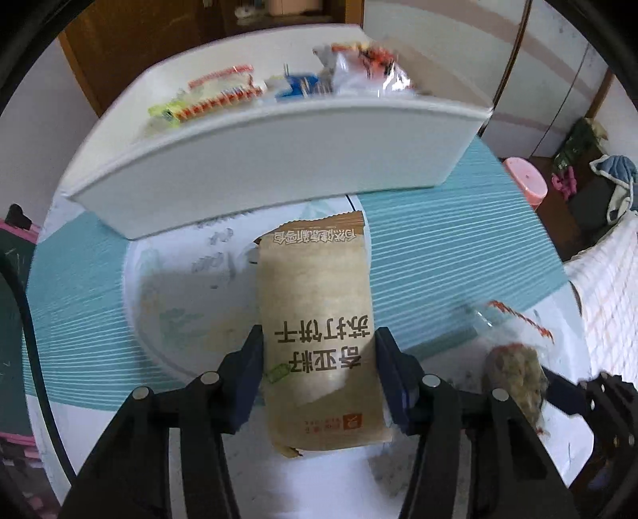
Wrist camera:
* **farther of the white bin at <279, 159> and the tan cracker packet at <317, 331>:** white bin
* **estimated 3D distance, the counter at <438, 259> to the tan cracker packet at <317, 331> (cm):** 12.2
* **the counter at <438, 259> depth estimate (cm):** 18.1
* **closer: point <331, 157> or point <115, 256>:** point <331, 157>
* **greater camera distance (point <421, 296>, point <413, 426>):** point <421, 296>
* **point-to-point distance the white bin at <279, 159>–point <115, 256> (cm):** 20.1
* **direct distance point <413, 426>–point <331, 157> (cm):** 16.0
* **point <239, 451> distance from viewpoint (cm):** 13.2
